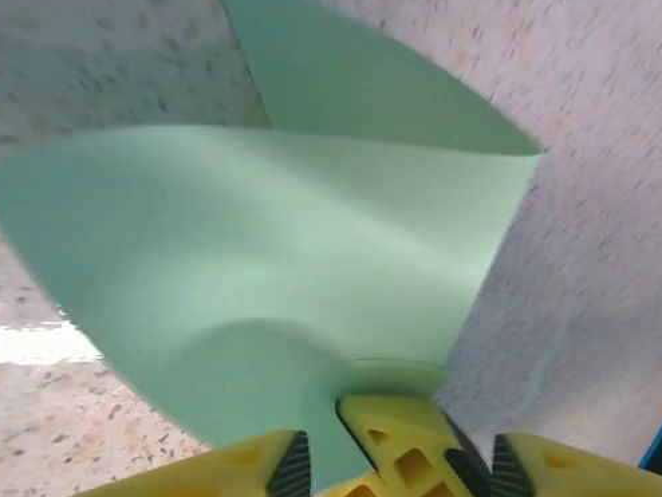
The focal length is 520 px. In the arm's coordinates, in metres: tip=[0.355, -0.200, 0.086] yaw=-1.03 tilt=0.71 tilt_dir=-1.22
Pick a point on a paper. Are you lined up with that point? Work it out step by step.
Paper: pixel (235, 264)
Going straight down, the gripper lands at: (223, 272)
Offset right in the image ≈ 0.003 m
Offset up in the image ≈ 0.002 m
Image right, in the arm's axes = (cos(yaw), sin(yaw)) = (cos(-1.03), sin(-1.03)) = (0.515, -0.857)
Image up, in the arm's axes = (-sin(yaw), cos(yaw)) = (0.857, 0.515)
Move = offset right * image right + offset up * image up = 0.003 * (0.515, -0.857) + 0.002 * (0.857, 0.515) = (0.003, -0.002) m
Target = tip + move = (0.355, -0.200) + (0.003, -0.002) = (0.358, -0.202) m
Length of the move = sqrt(0.003^2 + (-0.002)^2) = 0.004 m
Lined up (within 0.02 m)? 0.004 < 0.02, so yes
